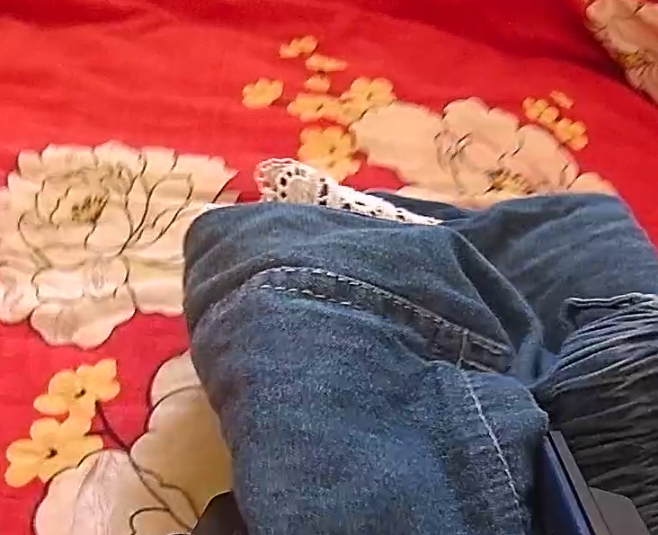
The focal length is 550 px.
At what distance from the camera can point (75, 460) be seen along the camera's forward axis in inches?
5.84

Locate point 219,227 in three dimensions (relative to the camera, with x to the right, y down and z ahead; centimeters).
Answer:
(-2.8, -1.0, 14.2)

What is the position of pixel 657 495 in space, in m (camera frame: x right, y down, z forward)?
(0.073, 0.051, 0.101)

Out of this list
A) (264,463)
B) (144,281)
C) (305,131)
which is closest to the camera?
(264,463)

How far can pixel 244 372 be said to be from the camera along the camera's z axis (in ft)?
0.332

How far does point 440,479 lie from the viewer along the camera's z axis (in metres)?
0.093

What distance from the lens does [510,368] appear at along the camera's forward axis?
0.122m

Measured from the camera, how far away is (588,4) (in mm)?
376

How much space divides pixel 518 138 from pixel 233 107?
16.2 cm

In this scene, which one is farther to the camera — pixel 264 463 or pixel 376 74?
pixel 376 74

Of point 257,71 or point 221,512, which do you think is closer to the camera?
point 221,512

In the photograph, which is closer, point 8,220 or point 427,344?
point 427,344

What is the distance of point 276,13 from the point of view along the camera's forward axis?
344 mm

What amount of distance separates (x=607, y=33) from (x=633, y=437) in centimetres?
37.8

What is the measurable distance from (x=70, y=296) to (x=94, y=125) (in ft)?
0.335

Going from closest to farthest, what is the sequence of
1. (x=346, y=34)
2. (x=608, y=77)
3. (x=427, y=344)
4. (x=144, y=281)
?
(x=427, y=344) → (x=144, y=281) → (x=346, y=34) → (x=608, y=77)

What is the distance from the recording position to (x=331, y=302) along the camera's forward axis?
11.2 centimetres

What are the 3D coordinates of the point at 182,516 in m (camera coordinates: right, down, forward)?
(-0.044, 0.069, 0.143)

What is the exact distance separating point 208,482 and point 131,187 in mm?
130

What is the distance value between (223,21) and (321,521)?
33.3 cm

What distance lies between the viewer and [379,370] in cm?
10.3

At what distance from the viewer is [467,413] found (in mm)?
104

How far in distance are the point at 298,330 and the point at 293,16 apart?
30.1cm
